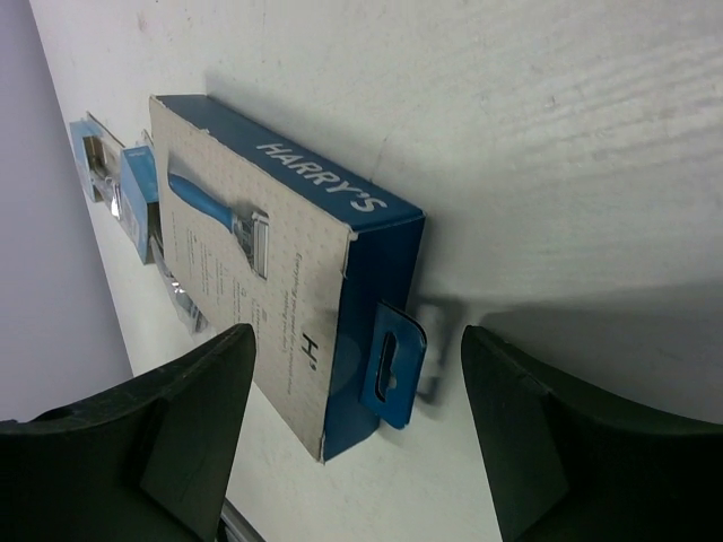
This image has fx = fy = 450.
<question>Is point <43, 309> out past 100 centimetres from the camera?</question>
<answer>Nope.</answer>
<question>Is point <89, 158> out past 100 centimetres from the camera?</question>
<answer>Nope.</answer>
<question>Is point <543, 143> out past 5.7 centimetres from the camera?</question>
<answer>Yep.</answer>
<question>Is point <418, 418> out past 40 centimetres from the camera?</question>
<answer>Nope.</answer>
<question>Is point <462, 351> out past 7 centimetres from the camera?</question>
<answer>Yep.</answer>
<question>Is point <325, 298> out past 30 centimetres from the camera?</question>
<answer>Nope.</answer>
